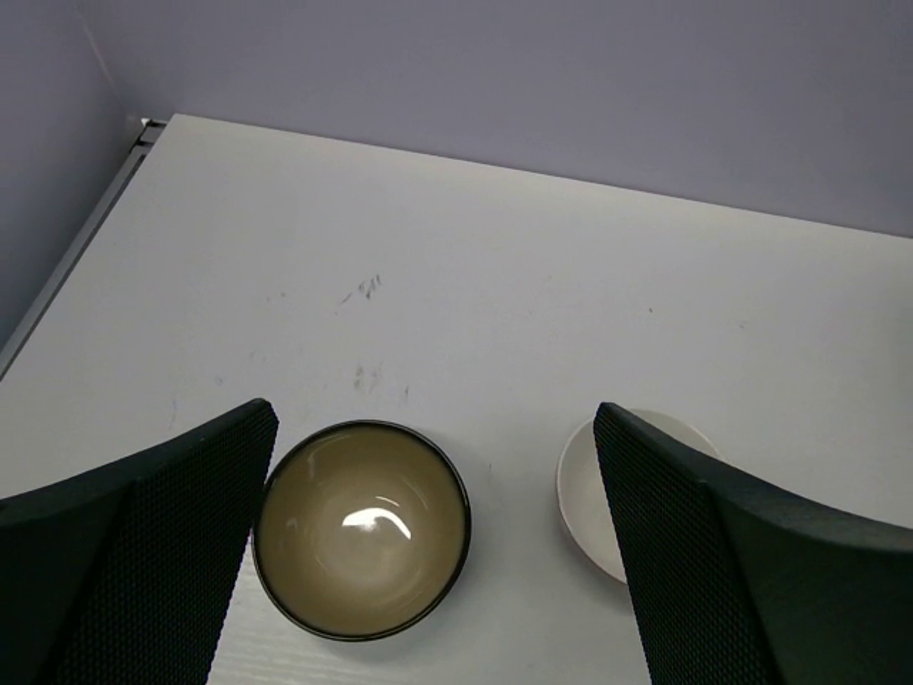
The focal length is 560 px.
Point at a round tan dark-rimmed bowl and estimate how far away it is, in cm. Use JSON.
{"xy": [363, 527], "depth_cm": 36.4}
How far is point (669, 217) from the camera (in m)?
0.54
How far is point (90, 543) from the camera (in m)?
0.08
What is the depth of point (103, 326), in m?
0.45
